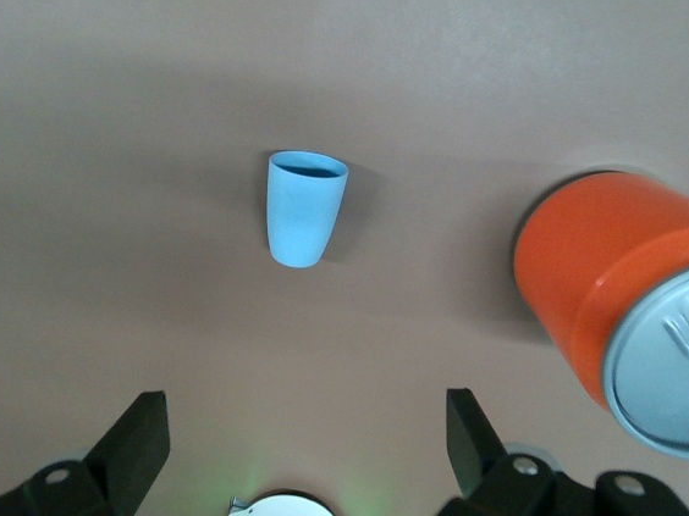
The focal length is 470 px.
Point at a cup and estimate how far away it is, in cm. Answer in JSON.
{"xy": [307, 181], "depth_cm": 44.2}
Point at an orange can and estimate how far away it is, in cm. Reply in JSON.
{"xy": [619, 259], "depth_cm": 34.6}
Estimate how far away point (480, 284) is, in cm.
53.8
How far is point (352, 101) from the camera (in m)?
0.479
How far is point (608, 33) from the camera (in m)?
0.438
